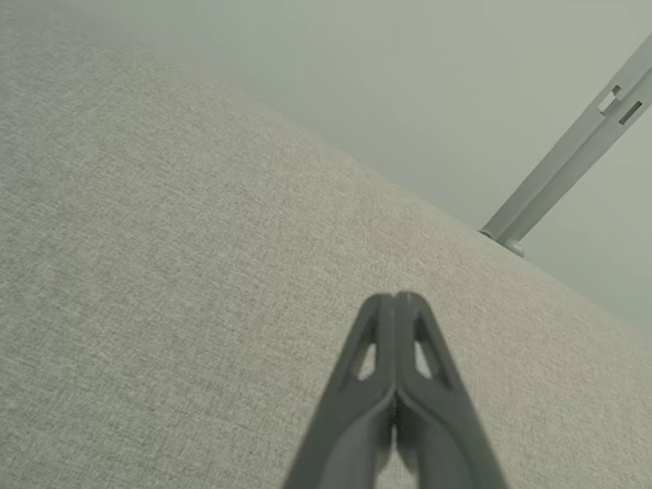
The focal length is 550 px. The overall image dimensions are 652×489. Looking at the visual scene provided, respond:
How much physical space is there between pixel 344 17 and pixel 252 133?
0.351 m

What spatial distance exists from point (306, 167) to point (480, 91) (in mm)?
392

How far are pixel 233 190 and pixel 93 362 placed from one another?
0.148 meters

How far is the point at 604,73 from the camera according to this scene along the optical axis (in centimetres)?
66.3

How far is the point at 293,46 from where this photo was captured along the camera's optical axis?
0.718 metres

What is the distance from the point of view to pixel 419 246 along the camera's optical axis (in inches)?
15.56

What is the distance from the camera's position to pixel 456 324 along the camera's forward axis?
13.38 inches

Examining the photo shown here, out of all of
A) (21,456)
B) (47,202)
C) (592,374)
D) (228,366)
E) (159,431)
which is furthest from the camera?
(592,374)

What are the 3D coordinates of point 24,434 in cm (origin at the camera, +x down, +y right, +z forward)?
(6.5, -10.2, 18.9)

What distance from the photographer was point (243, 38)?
2.377ft

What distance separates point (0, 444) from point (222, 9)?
638 mm

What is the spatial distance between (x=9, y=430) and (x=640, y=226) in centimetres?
82.8

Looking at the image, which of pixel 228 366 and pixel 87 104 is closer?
pixel 228 366

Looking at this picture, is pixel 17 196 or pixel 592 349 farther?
pixel 592 349

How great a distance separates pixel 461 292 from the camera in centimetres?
37.4

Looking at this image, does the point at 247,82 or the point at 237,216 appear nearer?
the point at 237,216

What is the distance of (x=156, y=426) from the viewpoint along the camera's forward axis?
20.9 cm

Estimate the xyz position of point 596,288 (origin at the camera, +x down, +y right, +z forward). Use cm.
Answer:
(7.1, 44.2, 84.2)

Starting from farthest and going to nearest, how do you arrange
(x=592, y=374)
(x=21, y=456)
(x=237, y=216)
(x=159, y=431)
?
(x=592, y=374), (x=237, y=216), (x=159, y=431), (x=21, y=456)

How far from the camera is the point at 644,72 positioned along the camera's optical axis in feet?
2.152

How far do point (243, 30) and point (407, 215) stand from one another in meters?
0.421

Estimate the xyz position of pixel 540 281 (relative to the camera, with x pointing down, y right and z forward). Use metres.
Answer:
(0.032, 0.193, 0.469)

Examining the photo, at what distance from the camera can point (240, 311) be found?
26.8 centimetres
